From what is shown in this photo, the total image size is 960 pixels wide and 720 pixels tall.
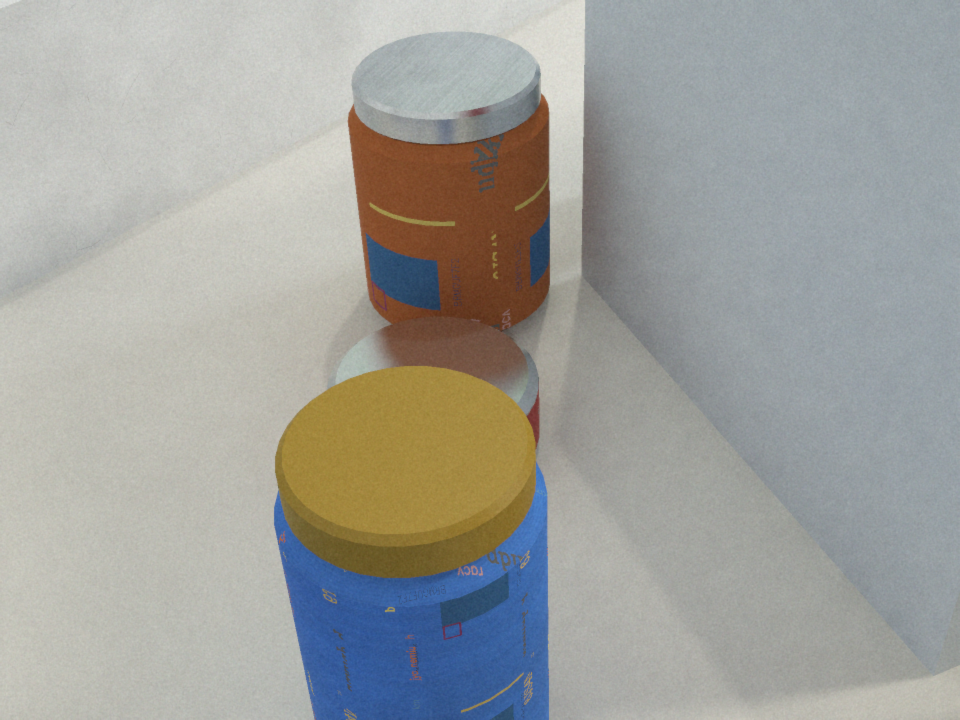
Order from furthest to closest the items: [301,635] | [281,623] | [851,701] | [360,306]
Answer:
[360,306] → [281,623] → [851,701] → [301,635]

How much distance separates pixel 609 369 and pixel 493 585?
25.5cm

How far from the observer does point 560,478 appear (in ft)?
1.63

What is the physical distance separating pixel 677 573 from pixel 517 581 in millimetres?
160

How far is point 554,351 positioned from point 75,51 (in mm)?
266

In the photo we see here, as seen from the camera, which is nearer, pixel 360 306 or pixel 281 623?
pixel 281 623

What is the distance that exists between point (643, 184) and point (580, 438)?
108 mm

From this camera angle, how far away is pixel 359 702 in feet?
1.07

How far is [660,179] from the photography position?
0.50 meters

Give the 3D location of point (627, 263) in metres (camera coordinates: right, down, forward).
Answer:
(0.065, -0.043, 0.551)

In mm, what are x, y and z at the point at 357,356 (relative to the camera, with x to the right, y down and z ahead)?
(-50, -1, 506)

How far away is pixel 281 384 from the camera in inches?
21.62

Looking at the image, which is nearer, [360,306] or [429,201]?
[429,201]

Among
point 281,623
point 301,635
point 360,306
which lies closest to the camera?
point 301,635

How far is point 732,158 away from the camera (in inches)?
17.45

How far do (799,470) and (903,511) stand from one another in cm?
5.9

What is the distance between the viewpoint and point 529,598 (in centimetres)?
32.1

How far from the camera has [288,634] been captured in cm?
44.1

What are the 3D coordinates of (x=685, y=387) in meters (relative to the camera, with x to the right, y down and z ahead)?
(0.088, 0.012, 0.532)

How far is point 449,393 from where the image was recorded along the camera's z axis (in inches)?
12.88

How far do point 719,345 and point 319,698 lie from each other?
22.6 cm

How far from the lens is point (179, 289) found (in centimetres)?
60.9

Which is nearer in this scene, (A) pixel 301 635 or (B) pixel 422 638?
(B) pixel 422 638
